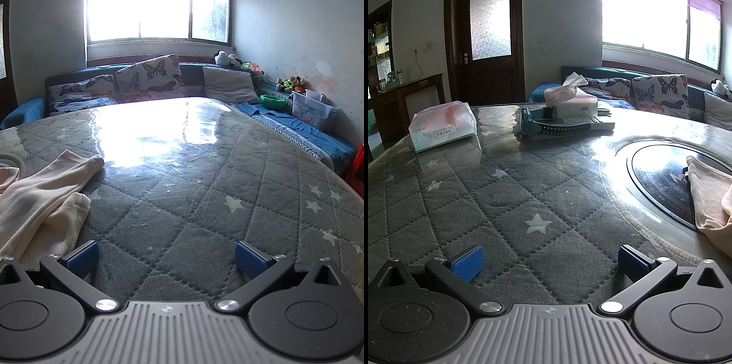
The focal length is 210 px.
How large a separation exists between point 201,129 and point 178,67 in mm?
1752

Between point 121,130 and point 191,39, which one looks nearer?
point 121,130

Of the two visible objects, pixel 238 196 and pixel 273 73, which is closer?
pixel 238 196

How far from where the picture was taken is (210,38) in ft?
8.305

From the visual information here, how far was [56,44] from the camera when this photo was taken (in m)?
1.393

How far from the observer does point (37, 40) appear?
4.153 ft

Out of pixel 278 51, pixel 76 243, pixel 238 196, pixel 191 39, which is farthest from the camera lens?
pixel 191 39

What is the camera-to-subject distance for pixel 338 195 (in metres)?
0.229

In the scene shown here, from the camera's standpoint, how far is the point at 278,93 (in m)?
1.898

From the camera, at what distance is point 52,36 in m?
1.322

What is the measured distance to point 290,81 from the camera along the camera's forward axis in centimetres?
180.5

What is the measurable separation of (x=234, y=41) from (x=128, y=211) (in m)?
3.331

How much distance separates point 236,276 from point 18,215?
0.639 ft

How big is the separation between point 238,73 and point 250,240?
2282 millimetres

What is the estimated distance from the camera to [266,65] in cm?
216.2

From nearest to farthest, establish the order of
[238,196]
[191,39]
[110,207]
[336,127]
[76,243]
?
[76,243] → [110,207] → [238,196] → [336,127] → [191,39]

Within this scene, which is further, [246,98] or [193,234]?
[246,98]

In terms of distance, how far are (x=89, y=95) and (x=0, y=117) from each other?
118.2 cm

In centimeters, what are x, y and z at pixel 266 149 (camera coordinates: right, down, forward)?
(13.9, -5.4, 31.9)

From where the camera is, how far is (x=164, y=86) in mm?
1790

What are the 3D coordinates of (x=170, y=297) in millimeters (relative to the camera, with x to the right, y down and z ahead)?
(-7, 76, 122)

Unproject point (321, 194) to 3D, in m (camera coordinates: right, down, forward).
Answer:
(0.182, 0.013, 0.227)

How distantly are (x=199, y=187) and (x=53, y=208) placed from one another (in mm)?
149
